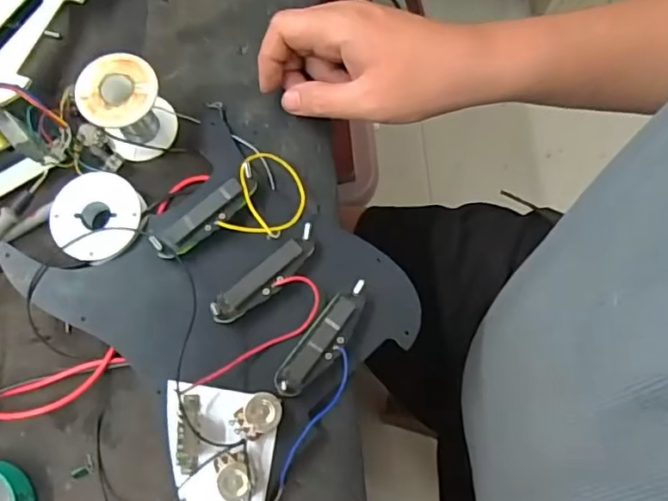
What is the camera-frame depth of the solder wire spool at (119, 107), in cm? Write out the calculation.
Edge pixels: (99, 58), (151, 159)
Real size across the view ≈ 8.0 cm
Size in the image = √((151 − 99)² + (159 − 58)²) = 114 px
Focal length ≈ 560 px
Depth = focal length × real size ÷ size in the image = 560 × 8.0 ÷ 114 = 39.3 cm
